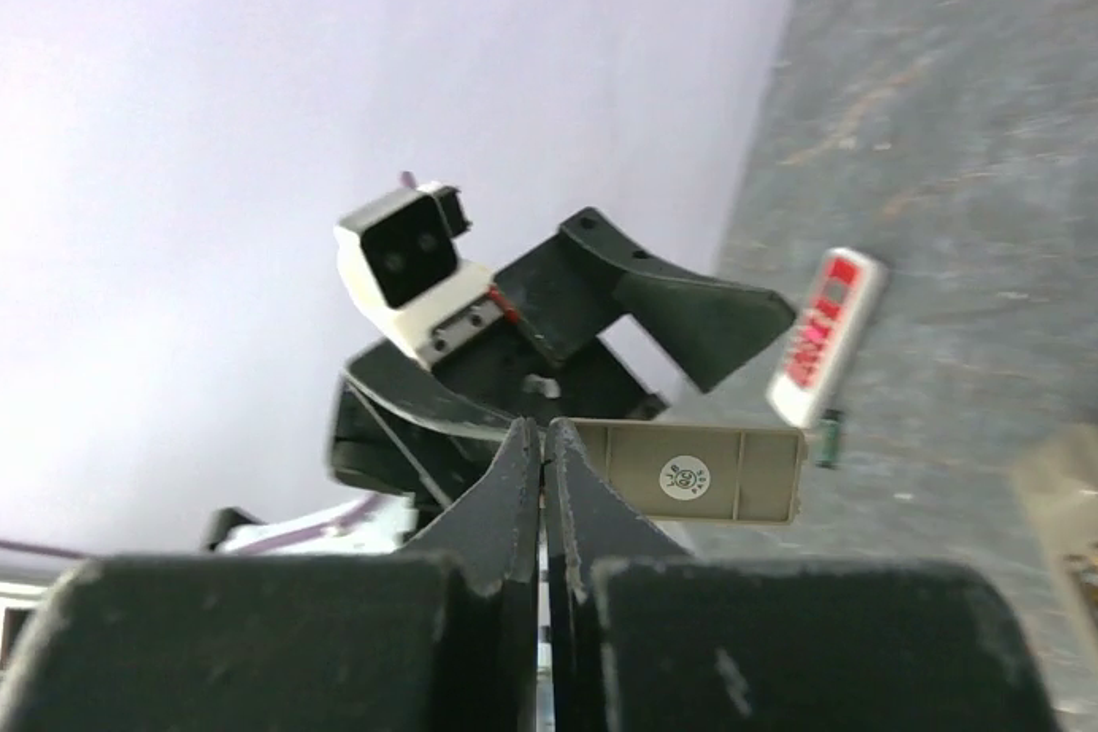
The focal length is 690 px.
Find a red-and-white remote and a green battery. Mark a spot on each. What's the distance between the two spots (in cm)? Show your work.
Red-and-white remote: pixel (838, 310), depth ≈ 48.6 cm
Green battery: pixel (829, 454), depth ≈ 48.6 cm
Offset across the image ≈ 10.3 cm
Depth offset = 48.6 - 48.6 = 0.0 cm
Straight-line distance = sqrt(offset across the image^2 + depth offset^2) = sqrt(10.3^2 + 0.0^2) = 10.3 cm
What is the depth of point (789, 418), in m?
0.523
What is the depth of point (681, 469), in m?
0.153
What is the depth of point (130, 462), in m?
0.778
